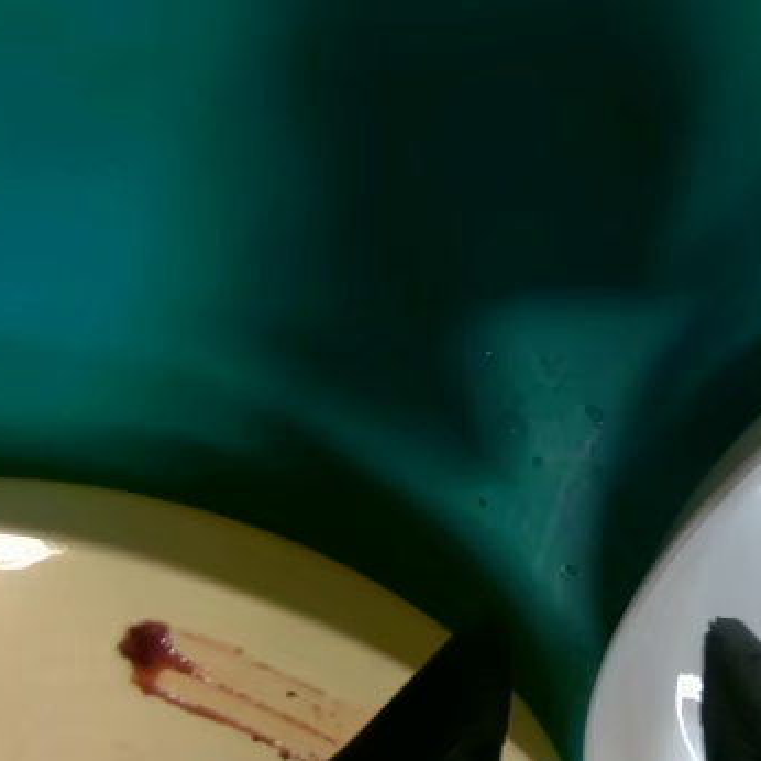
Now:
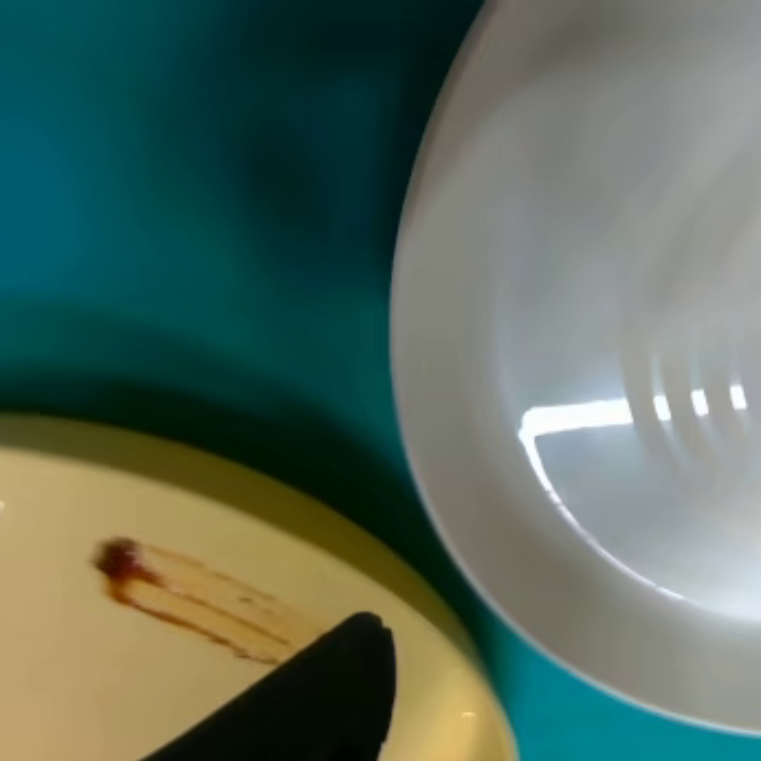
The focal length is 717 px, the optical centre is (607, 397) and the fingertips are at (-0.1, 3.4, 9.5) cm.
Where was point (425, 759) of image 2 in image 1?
out of view
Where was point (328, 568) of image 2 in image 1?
[393, 674]
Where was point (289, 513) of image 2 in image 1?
[342, 601]
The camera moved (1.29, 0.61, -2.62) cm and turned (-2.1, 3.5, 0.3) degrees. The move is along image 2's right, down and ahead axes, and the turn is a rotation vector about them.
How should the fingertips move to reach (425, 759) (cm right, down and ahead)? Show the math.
Match in image 1: out of view, so can't triangulate
Depth: about 19.0 cm
Right of the camera = (x - centre x) * depth / focal length = (425 - 607) * 19.0 / 717 = -4.8 cm
Down from the camera = (y - centre y) * depth / focal length = (759 - 397) * 19.0 / 717 = 9.6 cm
From the fingertips = (right, down, depth) - fingertips = (-4.8, 9.6, 19.0) - (-0.1, 3.4, 9.5) = (-4.7, 6.2, 9.5) cm
Between the fingers? no
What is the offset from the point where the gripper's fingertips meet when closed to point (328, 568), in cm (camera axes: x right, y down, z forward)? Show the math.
Match in image 1: (393, 674)
Lens distortion: small
Corrected for the turn = (393, 674) rotated by (2.1, -3.5, -0.3) degrees = (349, 651)
Disparity in y = 651 - 568 = 83 px
Pixels from centre = 651 - 397 = 254 px
Depth = (focal length * move down - pixels from centre * move ahead) / disparity = (717 * 0.61 - 254 * (-2.62)) / 83 = (437.37 - (-665.48)) / 83 = 1102.85 / 83 = 13.3 cm
Right of the camera = (x - centre x) * depth / focal length = (328 - 607) * 13.3 / 717 = -5.2 cm
Down from the camera = (y - centre y) * depth / focal length = (568 - 397) * 13.3 / 717 = 3.2 cm
From the fingertips = (right, down, depth) - fingertips = (-5.2, 3.2, 13.3) - (-0.1, 3.4, 9.5) = (-5.1, -0.2, 3.8) cm
Between the fingers? no
